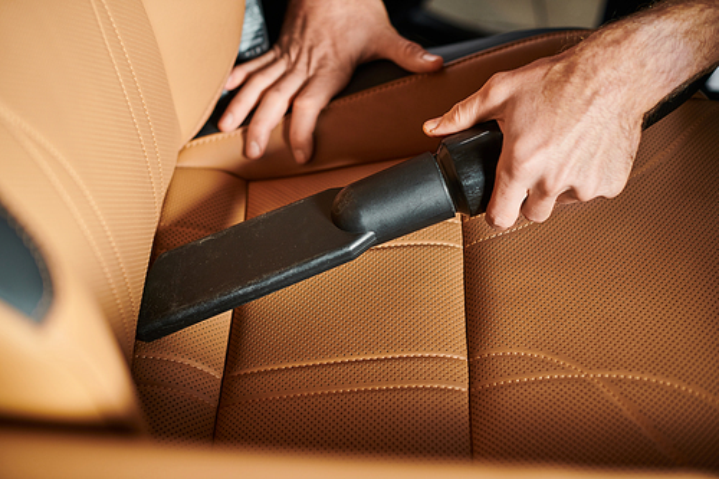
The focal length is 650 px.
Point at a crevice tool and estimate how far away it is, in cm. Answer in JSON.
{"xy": [327, 227], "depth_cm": 40.3}
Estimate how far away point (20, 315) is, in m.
0.26
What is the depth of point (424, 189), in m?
0.39
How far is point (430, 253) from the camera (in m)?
0.45
